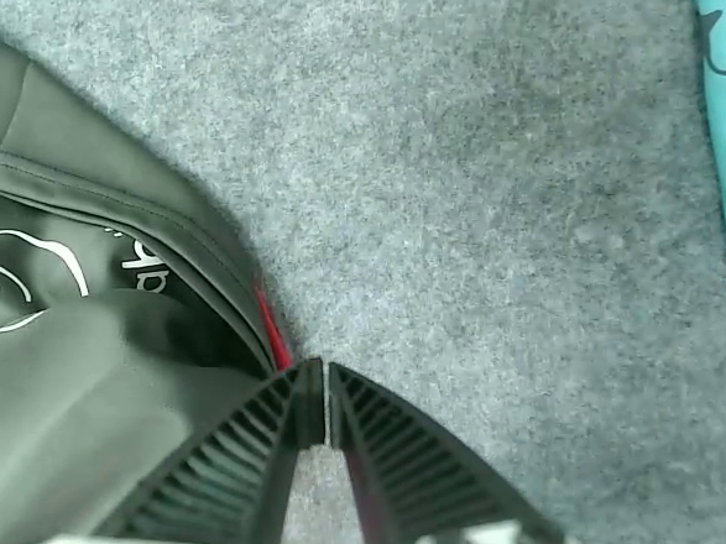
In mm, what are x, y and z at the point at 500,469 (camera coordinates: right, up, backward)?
(62, -89, -253)

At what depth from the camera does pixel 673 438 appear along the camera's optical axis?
0.797 ft

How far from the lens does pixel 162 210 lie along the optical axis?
0.23m

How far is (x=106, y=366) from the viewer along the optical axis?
0.615 feet

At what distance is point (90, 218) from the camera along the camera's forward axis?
0.746ft

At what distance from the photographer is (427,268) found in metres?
0.25

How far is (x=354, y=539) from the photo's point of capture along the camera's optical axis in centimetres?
26.1

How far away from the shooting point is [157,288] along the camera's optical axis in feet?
0.75

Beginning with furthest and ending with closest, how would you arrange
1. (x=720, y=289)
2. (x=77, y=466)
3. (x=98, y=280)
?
(x=720, y=289)
(x=98, y=280)
(x=77, y=466)

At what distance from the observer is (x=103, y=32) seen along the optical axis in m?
0.26

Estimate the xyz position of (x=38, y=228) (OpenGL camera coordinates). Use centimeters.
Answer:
(-13.9, 1.9, -23.9)

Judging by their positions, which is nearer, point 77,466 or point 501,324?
point 77,466

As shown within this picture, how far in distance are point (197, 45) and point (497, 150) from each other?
5.56 inches

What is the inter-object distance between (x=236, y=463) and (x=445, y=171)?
17.7 cm

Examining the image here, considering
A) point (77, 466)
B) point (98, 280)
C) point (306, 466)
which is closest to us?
point (77, 466)

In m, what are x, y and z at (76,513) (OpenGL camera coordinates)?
(-0.098, -0.082, -0.188)

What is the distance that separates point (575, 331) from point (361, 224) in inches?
4.11

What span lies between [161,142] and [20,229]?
7.0 centimetres

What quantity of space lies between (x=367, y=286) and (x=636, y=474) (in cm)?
14.4

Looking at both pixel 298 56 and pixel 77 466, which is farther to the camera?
pixel 298 56

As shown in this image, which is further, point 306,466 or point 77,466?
point 306,466

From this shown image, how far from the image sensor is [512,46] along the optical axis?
23.6 centimetres

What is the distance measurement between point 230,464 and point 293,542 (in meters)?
0.20
